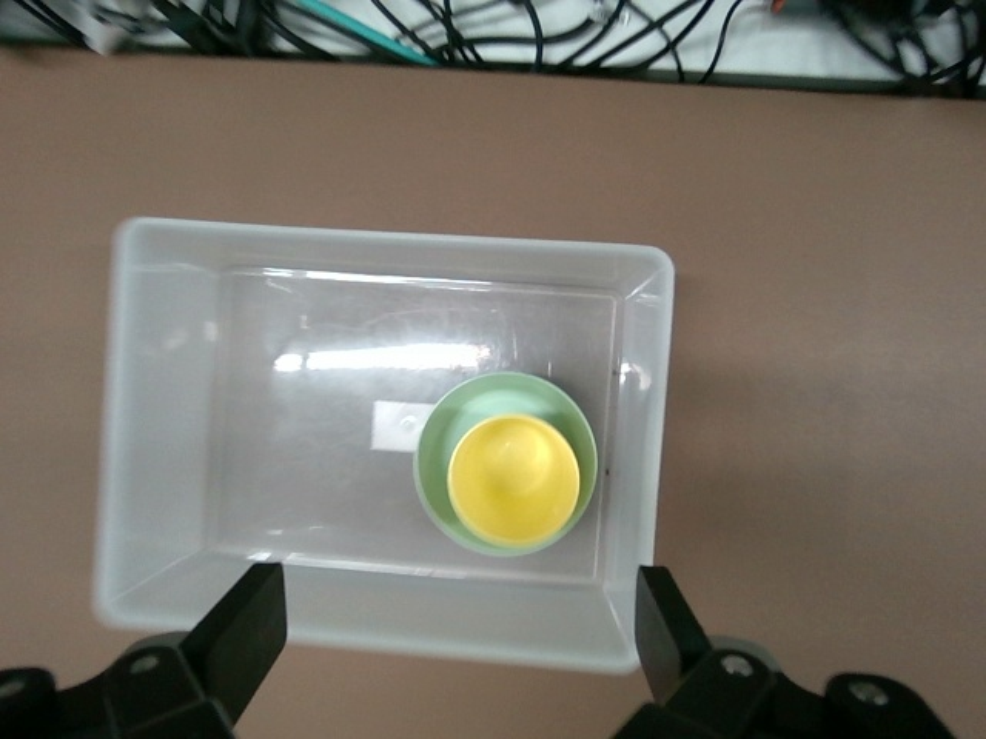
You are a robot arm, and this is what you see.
Prompt: the box, width
A: 559 millimetres
B: 322 millimetres
Response: B

Prompt: Depth reading at the cup?
A: 700 millimetres
B: 1333 millimetres
C: 194 millimetres
D: 368 millimetres
Response: D

